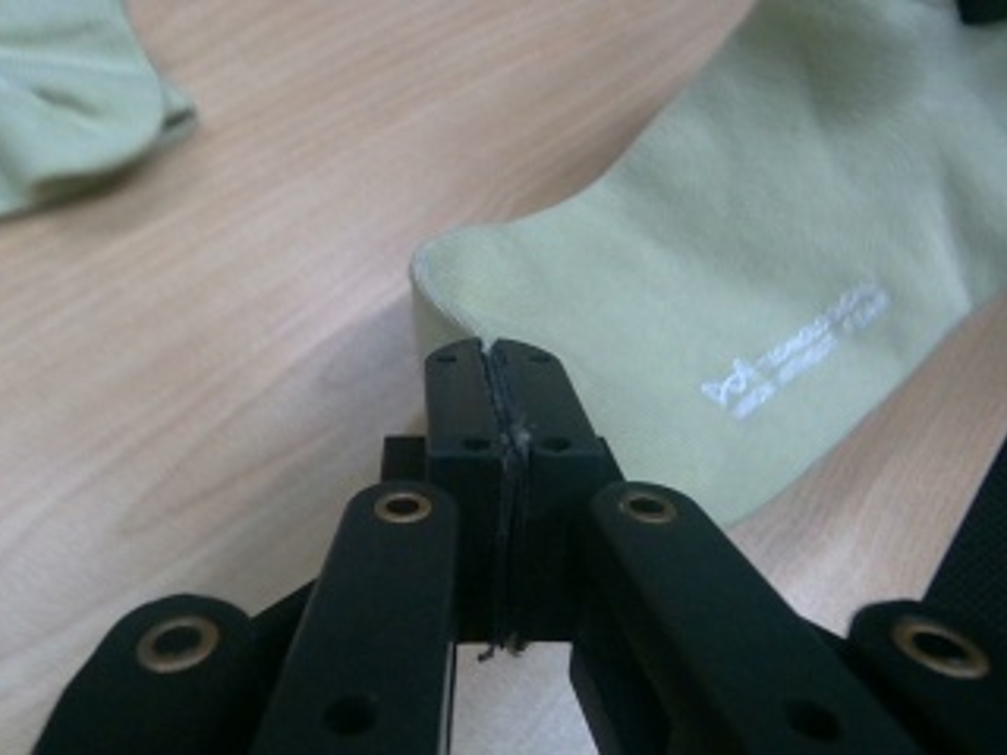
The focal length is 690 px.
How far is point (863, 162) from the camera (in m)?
0.137
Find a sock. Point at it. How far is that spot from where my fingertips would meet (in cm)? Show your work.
Where the fingertips would meet: at (480, 423), depth: about 11.4 cm
Sock: at (851, 184), depth: about 13.8 cm
Forward = object depth - fingertip depth = 13.8 - 11.4 = 2.4 cm
Right of the fingertips: about 7.8 cm
Down from the fingertips: about -4.7 cm
Distance = sqrt(forward^2 + right^2 + down^2) = sqrt(2.4^2 + 7.8^2 + (-4.7)^2) = 9.4 cm
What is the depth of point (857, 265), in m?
0.135
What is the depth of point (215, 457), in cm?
14.1
